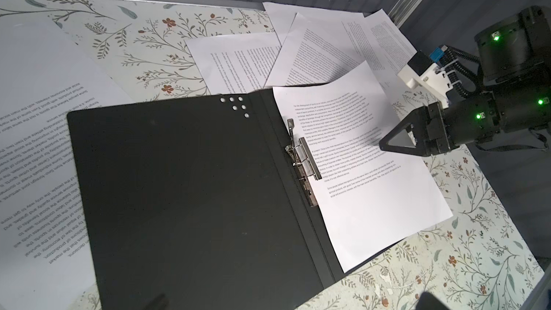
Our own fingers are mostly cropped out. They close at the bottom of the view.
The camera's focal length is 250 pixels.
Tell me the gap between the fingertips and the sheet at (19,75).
It measures 41.1 centimeters.
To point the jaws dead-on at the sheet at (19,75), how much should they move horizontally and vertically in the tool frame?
Move the gripper 32.3 centimeters left and 4.7 centimeters up.
